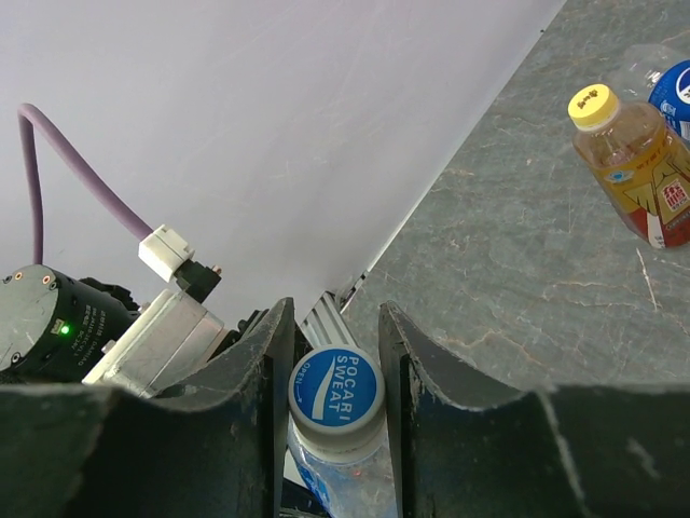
Question: Out of the surface at x=623, y=72 and the surface at x=401, y=395, which one is the farther away?
Answer: The surface at x=623, y=72.

Question: the surface at x=30, y=414 or the surface at x=613, y=45 nearer to camera
Answer: It's the surface at x=30, y=414.

Question: How far is the surface at x=22, y=85 located from the surface at x=30, y=414? No need to be exact.
Answer: roughly 67 cm

Question: How much more distant than the surface at x=22, y=85 is the surface at x=555, y=50? No need to be exact.
Answer: By about 9 cm.

Question: How far away from the viewer does the surface at x=190, y=114 sit? No need to be exact.
Answer: Its depth is about 61 cm.

Question: Estimate the real-world distance between the surface at x=555, y=50 and the surface at x=623, y=72. No need to be exact.
Answer: I'd say 14 cm.

Question: how far is it the surface at x=401, y=395 to the surface at x=613, y=45
No need to be exact.
Answer: Roughly 63 cm.

